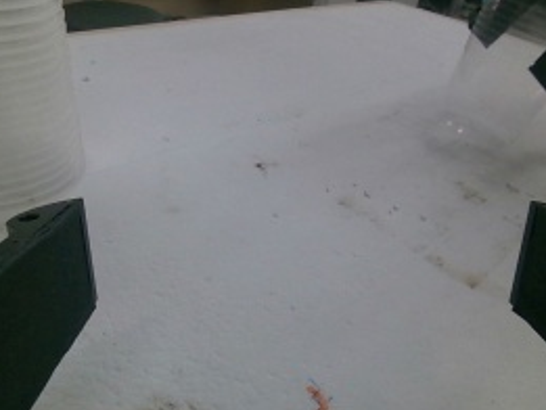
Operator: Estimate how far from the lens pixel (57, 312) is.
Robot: 81mm.
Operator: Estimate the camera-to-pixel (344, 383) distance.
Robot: 147mm.
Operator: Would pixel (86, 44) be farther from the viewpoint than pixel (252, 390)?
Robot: Yes.
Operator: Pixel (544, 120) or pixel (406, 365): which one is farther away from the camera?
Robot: Pixel (544, 120).
